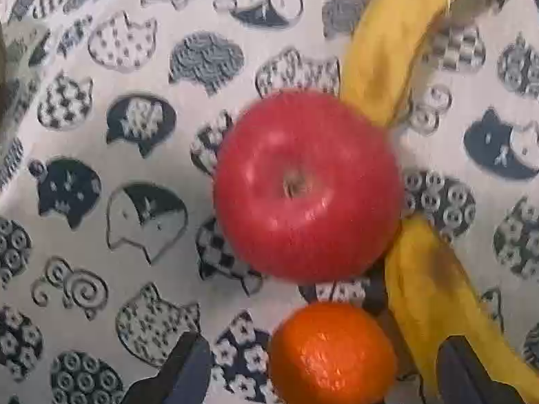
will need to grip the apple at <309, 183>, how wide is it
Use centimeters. 6.5 cm
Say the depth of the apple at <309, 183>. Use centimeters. 13.3 cm
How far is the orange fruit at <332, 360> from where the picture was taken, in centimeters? 14.0 cm
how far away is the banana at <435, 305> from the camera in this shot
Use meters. 0.150 m
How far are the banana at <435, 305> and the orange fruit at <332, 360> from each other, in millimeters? 43 mm
